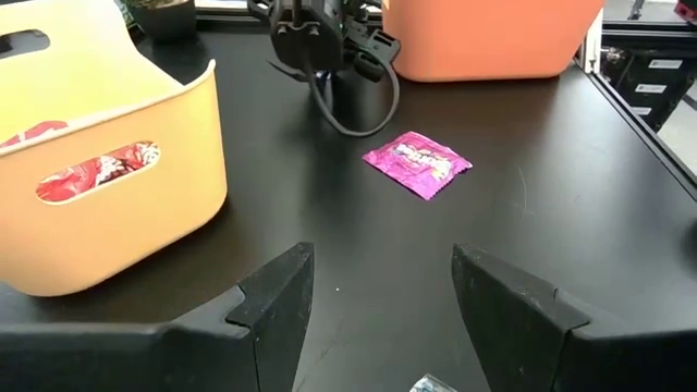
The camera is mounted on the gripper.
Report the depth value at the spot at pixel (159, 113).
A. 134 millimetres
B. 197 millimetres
B
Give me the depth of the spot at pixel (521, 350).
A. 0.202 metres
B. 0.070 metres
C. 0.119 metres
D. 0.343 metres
B
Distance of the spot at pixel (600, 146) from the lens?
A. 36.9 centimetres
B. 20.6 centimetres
A
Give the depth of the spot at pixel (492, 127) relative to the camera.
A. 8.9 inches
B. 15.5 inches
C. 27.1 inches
B
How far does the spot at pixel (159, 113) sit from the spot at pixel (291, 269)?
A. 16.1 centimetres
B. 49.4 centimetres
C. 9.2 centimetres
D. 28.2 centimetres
A
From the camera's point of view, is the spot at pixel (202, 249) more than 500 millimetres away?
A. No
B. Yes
A
